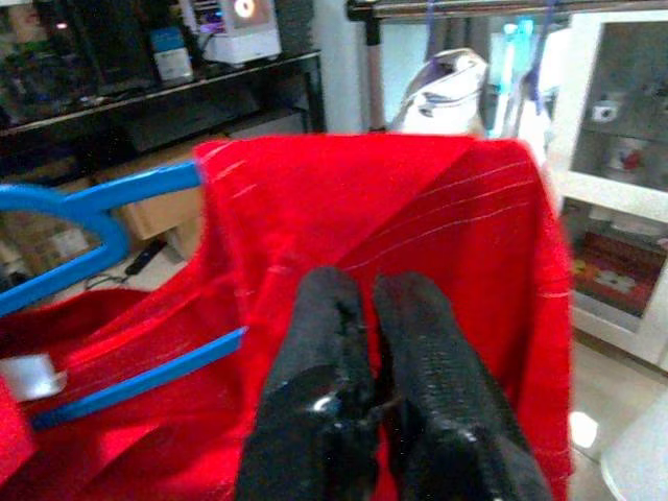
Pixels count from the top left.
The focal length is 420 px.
3D distance between the spot at [270, 199] and the spot at [197, 365]:
3.1 inches
the spot at [280, 237] distance from viewpoint:
4.8 inches
range to the spot at [142, 305]:
6.2 inches
distance from camera to the spot at [414, 111]:
18.2 inches
line length the spot at [142, 305] to the spot at [280, 237]:
2.8 inches
closer to camera (the spot at [197, 365] vs the spot at [437, 167]):
the spot at [437, 167]
